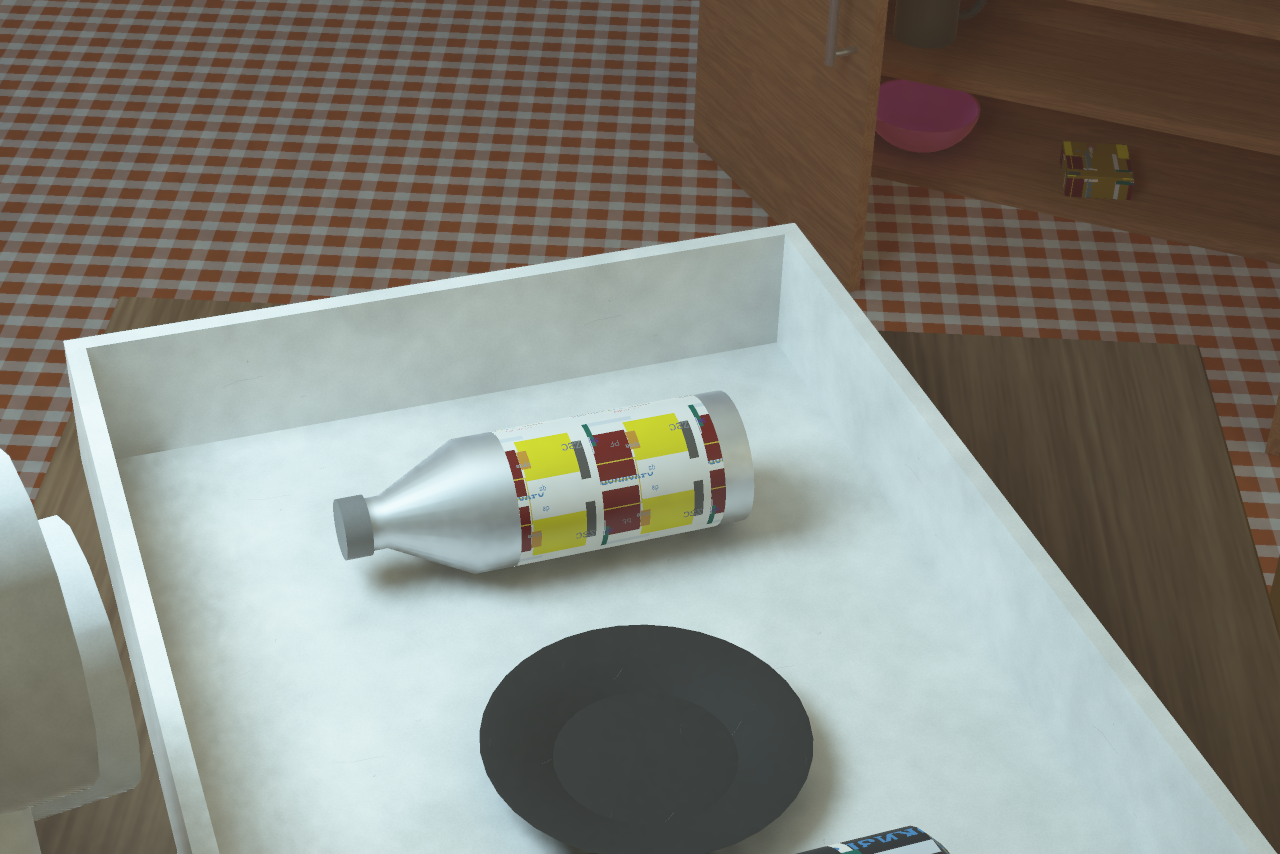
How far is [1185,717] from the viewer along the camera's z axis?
3.434 feet

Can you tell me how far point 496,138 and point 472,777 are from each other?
70.31 inches

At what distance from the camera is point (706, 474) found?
1.10 m

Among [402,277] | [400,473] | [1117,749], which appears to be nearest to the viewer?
[1117,749]

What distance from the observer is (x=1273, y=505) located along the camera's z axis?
2.17m

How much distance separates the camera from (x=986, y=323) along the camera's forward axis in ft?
7.92

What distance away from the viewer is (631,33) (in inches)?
115.94

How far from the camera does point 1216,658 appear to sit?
42.53 inches

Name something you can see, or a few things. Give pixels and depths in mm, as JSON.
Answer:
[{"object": "bottle", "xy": [562, 487], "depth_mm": 1080}]

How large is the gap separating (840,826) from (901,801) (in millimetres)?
32

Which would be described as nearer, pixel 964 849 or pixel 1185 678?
pixel 964 849

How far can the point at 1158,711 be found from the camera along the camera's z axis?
0.94 m

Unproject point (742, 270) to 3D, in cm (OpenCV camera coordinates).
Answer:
(5.7, -8.7, 124.5)

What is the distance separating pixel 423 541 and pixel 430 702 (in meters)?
0.08

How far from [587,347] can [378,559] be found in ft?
0.63

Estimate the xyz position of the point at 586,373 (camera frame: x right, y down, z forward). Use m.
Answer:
(-0.030, -0.030, 1.250)

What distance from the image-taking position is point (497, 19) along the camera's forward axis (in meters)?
2.97

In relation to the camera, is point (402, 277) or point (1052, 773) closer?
point (1052, 773)
